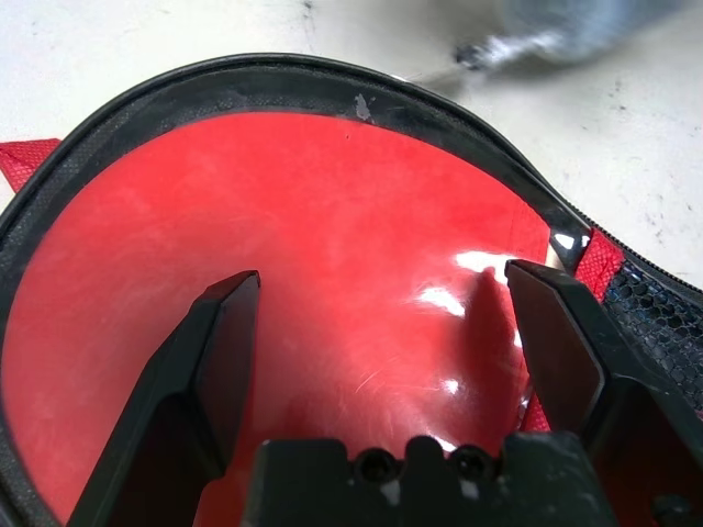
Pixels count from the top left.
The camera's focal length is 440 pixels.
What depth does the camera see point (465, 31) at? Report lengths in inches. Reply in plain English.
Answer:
The distance between the lens and point (465, 31) is 7.3 in.
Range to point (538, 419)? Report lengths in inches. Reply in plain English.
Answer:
Point (538, 419) sits 4.7 in from the camera.
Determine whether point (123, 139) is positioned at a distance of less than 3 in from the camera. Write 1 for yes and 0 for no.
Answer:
0
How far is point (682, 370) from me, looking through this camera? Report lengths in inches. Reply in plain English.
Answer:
The distance from the camera to point (682, 370) is 5.1 in.
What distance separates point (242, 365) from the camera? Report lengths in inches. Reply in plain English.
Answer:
Point (242, 365) has a depth from the camera of 4.1 in.
